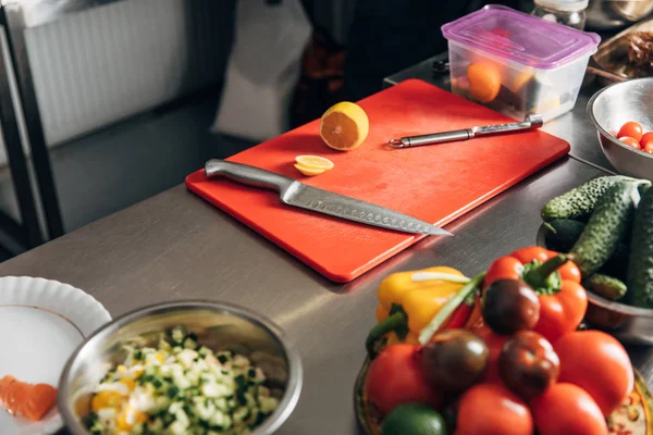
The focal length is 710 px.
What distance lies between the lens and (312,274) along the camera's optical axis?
965 millimetres

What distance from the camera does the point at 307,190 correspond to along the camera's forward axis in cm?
108

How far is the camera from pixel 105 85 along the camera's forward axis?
105 inches

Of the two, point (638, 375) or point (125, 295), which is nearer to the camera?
point (638, 375)

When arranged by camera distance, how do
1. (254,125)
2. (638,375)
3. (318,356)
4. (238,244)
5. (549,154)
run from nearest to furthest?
(638,375)
(318,356)
(238,244)
(549,154)
(254,125)

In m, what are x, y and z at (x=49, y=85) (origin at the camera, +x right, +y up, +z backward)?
(-0.98, 0.47, -2.52)

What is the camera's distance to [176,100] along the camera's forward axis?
296 centimetres

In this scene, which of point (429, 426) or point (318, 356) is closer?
point (429, 426)

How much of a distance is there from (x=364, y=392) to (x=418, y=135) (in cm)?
67

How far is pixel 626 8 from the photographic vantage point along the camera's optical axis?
5.19ft

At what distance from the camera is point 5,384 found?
0.77 m

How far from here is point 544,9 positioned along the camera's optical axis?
57.8 inches

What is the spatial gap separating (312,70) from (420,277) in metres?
2.03

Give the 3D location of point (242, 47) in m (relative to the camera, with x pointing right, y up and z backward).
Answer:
(-0.32, 0.64, -2.68)

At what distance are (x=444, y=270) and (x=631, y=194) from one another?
264 mm

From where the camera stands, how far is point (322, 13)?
2.94m

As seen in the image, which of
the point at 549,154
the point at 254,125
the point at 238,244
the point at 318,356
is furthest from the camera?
the point at 254,125

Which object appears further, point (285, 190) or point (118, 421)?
point (285, 190)

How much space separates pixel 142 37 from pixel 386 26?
1072mm

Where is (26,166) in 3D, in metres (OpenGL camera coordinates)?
(-0.77, 0.13, -1.83)

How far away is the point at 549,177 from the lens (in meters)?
1.18

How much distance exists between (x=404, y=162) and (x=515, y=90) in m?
0.29

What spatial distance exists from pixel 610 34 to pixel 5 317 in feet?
4.62
